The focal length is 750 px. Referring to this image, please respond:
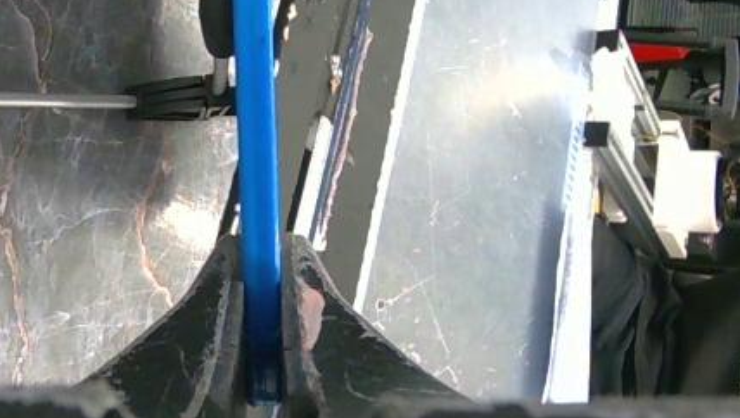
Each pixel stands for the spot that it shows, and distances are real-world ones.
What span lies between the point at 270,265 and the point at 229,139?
23.6cm

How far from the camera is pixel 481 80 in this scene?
0.593 metres

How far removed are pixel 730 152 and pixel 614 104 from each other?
34.2 cm

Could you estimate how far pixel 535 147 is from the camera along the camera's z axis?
2.310 feet

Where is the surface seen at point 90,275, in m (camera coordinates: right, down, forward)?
(-0.107, 0.026, 0.277)

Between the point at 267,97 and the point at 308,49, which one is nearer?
the point at 267,97

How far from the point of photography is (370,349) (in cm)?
9.3

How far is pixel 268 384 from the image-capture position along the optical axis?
0.081 m

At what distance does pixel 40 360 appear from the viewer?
260mm

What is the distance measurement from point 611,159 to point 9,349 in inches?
28.90

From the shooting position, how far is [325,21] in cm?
40.7

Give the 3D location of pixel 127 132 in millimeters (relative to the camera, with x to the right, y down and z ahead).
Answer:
(-97, -31, 288)

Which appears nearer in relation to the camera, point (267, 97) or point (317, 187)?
point (267, 97)

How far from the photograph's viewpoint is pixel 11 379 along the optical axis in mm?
250

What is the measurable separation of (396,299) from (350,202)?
0.276 ft

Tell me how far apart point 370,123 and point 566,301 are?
1.299 feet

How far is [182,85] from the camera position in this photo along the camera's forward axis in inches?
11.60

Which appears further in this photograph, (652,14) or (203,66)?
(652,14)

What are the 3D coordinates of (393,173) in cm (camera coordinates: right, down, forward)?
(1.3, -2.3, 47.5)

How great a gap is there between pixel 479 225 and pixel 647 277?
2.201ft

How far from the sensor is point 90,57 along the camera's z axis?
0.270 metres

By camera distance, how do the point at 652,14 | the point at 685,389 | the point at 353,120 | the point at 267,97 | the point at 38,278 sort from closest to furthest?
1. the point at 267,97
2. the point at 38,278
3. the point at 353,120
4. the point at 685,389
5. the point at 652,14

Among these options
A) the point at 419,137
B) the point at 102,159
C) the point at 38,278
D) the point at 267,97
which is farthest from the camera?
the point at 419,137
